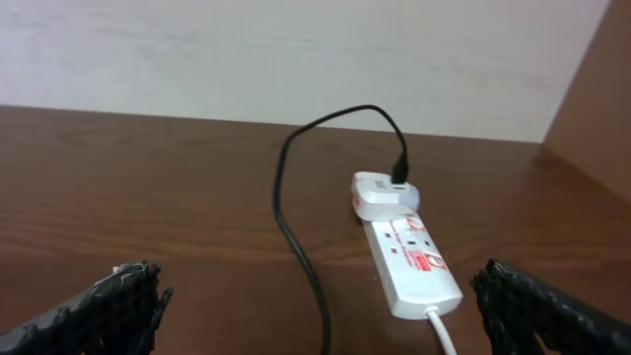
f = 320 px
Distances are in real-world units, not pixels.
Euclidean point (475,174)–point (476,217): 12.5 cm
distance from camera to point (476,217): 41.2 cm
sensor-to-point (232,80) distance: 56.9 cm
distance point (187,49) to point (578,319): 59.4 cm
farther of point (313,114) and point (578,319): Point (313,114)
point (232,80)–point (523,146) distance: 58.0 cm
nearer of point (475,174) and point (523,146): Point (475,174)
